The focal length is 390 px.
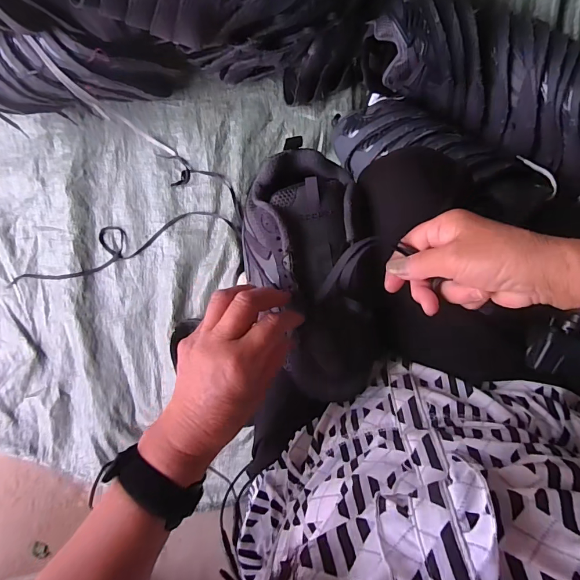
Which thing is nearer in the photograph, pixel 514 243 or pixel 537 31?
pixel 514 243

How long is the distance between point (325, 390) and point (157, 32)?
50.7cm

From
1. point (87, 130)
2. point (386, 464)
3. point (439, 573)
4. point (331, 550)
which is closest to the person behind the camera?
point (439, 573)

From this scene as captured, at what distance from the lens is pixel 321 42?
0.621 m

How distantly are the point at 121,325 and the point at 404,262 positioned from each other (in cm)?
68.6

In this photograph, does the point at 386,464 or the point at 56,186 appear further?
the point at 56,186

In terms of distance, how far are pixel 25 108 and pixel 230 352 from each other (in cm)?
73.6

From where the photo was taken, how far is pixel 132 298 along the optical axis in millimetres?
828

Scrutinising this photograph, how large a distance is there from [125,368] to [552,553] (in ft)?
2.603

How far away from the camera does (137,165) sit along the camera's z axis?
81.9 centimetres

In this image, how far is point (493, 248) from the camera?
0.815 ft

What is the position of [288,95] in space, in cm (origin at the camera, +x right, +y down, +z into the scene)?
(0.1, -37.6, 72.6)

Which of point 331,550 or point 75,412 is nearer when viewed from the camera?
point 331,550

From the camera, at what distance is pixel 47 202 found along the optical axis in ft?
2.751

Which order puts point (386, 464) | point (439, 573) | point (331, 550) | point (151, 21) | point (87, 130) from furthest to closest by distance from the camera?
point (87, 130)
point (151, 21)
point (386, 464)
point (331, 550)
point (439, 573)

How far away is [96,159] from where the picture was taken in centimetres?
82.6

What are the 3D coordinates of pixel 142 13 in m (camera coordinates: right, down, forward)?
(-0.188, -0.360, 0.496)

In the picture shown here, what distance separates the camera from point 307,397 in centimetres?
37.0

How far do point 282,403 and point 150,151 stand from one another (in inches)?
25.30

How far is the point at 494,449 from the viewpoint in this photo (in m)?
0.260

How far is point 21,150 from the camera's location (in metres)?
0.860

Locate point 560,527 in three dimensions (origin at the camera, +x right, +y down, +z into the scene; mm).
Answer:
(138, 120, 195)

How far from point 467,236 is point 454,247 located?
11 millimetres
